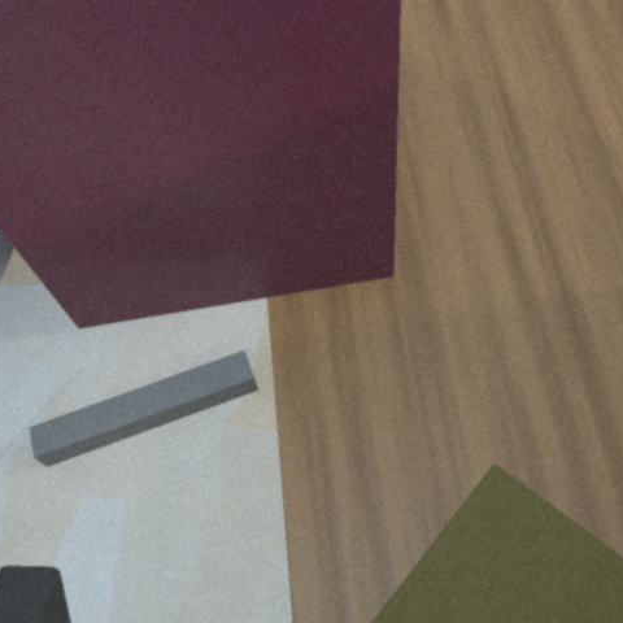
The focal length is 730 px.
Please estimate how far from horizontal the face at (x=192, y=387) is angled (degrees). 0°
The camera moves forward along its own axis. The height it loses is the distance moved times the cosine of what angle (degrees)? 29°
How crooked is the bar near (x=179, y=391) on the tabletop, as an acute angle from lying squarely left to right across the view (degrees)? 20°
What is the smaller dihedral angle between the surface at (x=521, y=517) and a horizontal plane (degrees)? 0°
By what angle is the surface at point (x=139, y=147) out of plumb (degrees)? 0°
